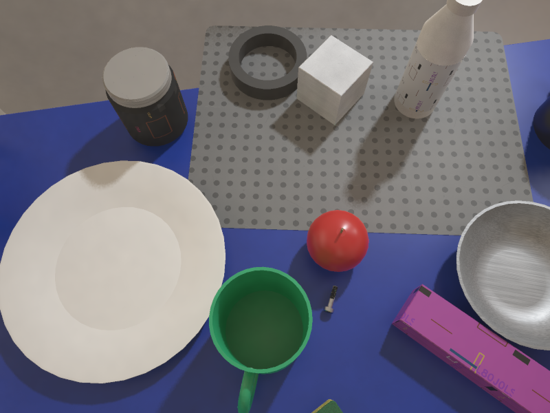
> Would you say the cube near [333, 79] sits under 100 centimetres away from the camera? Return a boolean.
true
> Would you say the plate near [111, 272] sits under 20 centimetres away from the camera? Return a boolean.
false
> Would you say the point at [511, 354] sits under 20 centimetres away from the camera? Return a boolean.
false
